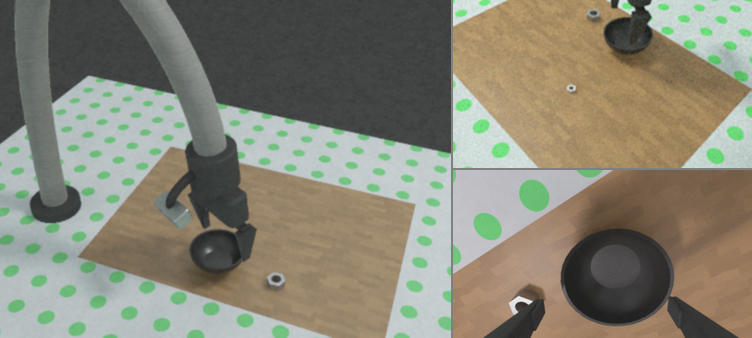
Looking at the spot at (640, 175) and the nut at pixel (522, 297), the camera sits closer to the spot at (640, 175).
Looking at the bowl at pixel (617, 277) and the spot at (617, 185), the camera sits closer to the spot at (617, 185).
The depth of the spot at (612, 224) is 15.1cm.
